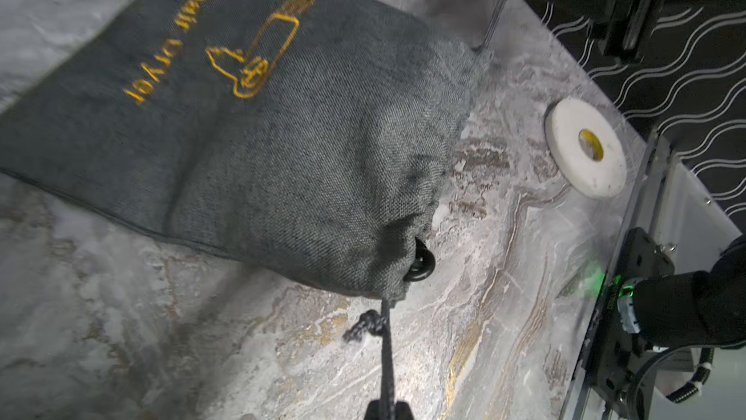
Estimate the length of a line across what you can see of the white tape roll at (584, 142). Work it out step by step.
Actual size ≈ 12.2 cm
Edges: (557, 103), (615, 194)
Size in pixels = √((615 - 557)² + (194 - 103)²) = 108 px
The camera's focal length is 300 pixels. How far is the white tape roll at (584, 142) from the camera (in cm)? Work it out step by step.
Distance = focal length · actual size / size in pixels = 300 · 12.2 / 108 = 33.9 cm
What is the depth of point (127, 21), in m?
0.199
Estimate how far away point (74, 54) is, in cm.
18.3
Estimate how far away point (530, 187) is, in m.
0.311
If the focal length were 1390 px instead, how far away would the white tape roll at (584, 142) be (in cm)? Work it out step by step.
Distance = focal length · actual size / size in pixels = 1390 · 12.2 / 108 = 157.0 cm
